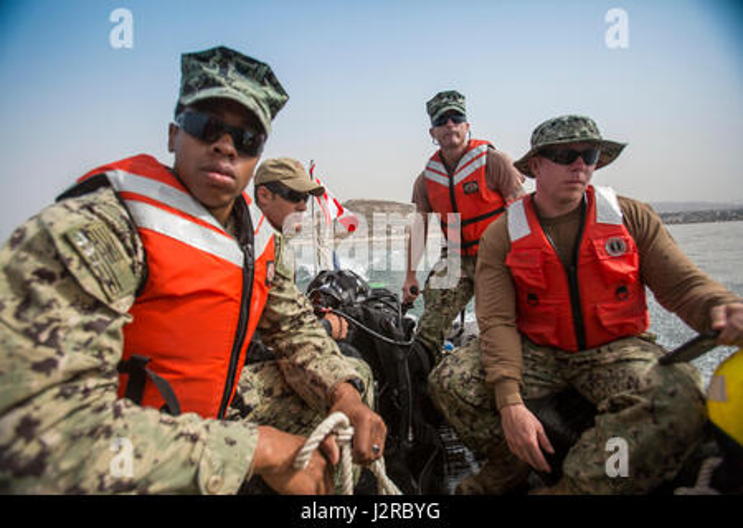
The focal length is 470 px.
### which is nearer, the man wearing sunglasses near [459, 213] or the sunglasses with dark lens near [218, 131]
Use a full sentence.
Between the man wearing sunglasses near [459, 213] and the sunglasses with dark lens near [218, 131], the one that comes first in depth is the sunglasses with dark lens.

### Report the depth value at the combat boot. Use a full sentence.
The combat boot appears at a camera distance of 117.7 cm.

